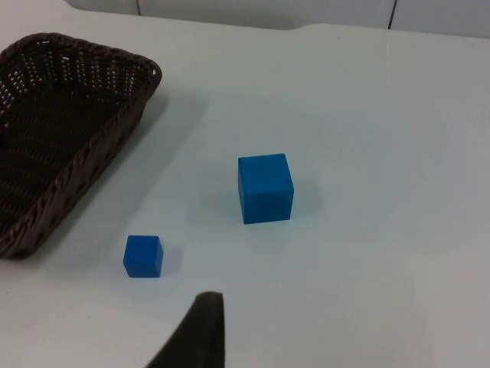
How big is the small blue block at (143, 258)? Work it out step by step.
Physical size ≈ 4.0 cm
Opposite edges: (143, 235), (143, 277)
Apparent size = 277 − 235 = 42 px
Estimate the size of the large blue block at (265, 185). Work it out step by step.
Physical size ≈ 6.8 cm
Opposite edges: (262, 156), (269, 221)
Apparent size = √((269 − 262)² + (221 − 156)²) = 65 px
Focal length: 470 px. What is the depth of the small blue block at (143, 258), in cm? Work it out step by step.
Depth = focal length × physical size / apparent size = 470 × 4.0 / 42 = 44.8 cm
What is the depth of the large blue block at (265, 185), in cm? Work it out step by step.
Depth = focal length × physical size / apparent size = 470 × 6.8 / 65 = 49.2 cm
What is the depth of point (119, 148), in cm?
53.4
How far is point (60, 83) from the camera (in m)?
0.62
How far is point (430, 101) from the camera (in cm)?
61.0
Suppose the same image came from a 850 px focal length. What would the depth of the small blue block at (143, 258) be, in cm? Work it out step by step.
Depth = focal length × physical size / apparent size = 850 × 4.0 / 42 = 81.0 cm
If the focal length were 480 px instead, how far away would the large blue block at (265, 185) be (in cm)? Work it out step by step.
Depth = focal length × physical size / apparent size = 480 × 6.8 / 65 = 50.2 cm
